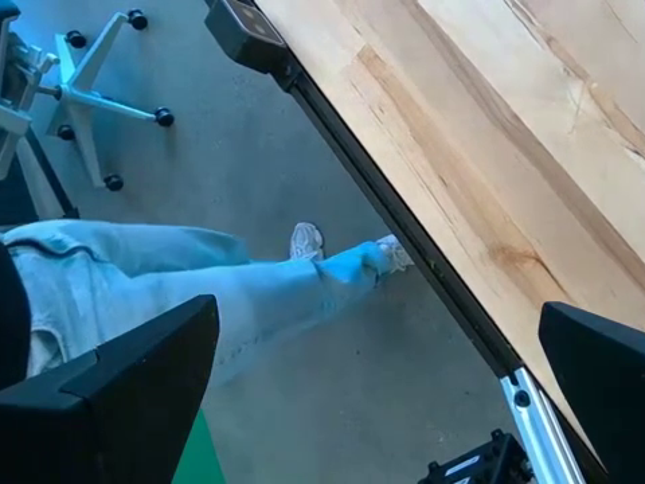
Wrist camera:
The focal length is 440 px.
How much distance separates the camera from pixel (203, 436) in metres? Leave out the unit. 1.65
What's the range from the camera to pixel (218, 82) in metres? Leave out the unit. 1.53
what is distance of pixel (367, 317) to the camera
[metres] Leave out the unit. 1.27
